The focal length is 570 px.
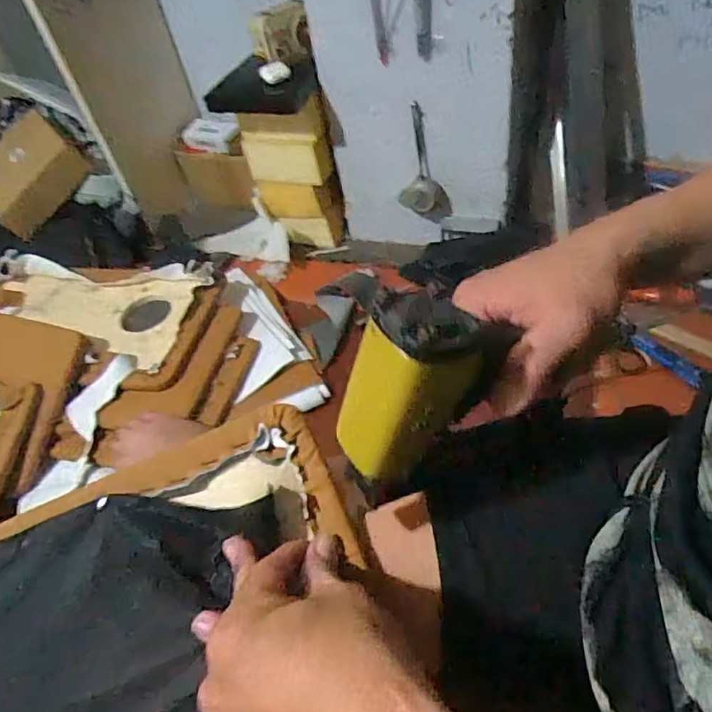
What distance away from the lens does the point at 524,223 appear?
3.415 feet

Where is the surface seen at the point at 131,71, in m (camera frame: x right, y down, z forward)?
(-0.482, -0.616, 1.221)

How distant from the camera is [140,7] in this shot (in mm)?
1111

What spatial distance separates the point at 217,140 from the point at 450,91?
0.585 meters

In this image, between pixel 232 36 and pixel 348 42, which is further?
pixel 232 36

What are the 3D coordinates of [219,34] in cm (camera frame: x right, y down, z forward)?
(-29.4, -69.7, 120.4)

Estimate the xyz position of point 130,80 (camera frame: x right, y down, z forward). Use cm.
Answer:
(-49.0, -60.5, 123.8)

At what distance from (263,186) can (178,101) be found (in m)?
0.426

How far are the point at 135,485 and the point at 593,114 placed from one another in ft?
3.222

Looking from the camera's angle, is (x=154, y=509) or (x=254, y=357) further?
(x=254, y=357)

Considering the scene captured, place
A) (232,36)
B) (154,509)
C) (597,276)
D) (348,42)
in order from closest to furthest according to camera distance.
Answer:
(597,276) < (154,509) < (348,42) < (232,36)

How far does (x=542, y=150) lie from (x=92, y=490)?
0.915 meters

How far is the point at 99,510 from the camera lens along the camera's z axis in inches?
14.56

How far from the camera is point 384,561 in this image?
1.209 ft

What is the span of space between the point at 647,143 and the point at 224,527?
1.053 meters

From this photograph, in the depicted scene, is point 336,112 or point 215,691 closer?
point 215,691

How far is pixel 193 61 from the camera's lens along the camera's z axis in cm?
126.3

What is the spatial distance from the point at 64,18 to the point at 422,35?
2.320 ft

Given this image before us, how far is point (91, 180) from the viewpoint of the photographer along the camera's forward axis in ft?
3.900

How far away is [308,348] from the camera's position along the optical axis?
0.961 meters

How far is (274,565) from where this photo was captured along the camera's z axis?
0.313m

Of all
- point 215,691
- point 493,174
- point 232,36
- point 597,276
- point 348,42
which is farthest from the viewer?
point 232,36

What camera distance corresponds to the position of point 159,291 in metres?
1.003
